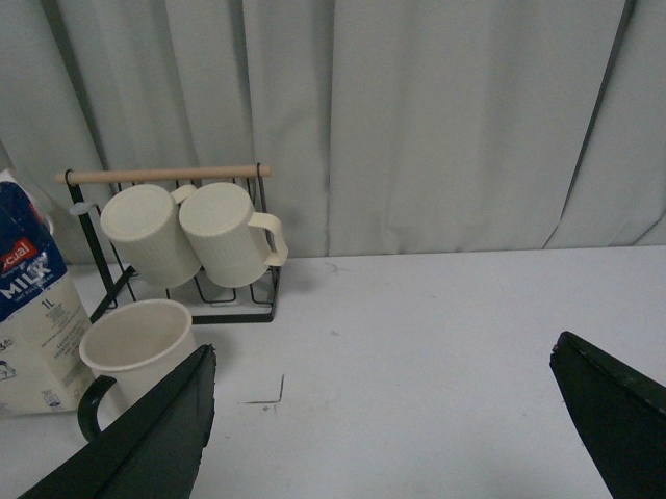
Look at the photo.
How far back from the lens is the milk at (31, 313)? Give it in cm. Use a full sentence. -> Along the camera's viewing axis, the milk at (31, 313) is 33.3 cm out.
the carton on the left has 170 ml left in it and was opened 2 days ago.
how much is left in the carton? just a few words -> 170 ml left
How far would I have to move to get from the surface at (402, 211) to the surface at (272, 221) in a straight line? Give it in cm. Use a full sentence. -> The vector from the surface at (402, 211) to the surface at (272, 221) has a length of 23.3 cm.
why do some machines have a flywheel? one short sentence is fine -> a flywheel stores spinning energy so the machine runs more smoothly.
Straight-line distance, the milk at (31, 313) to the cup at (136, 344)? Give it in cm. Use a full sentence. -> The milk at (31, 313) and the cup at (136, 344) are 10.5 cm apart.
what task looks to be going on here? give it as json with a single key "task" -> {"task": "putting mugs on a rack"}
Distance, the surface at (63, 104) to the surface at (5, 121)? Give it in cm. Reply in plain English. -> Straight-line distance, the surface at (63, 104) to the surface at (5, 121): 7.4 cm.
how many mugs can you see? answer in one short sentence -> there are three mugs in view.
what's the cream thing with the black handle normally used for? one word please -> drinking
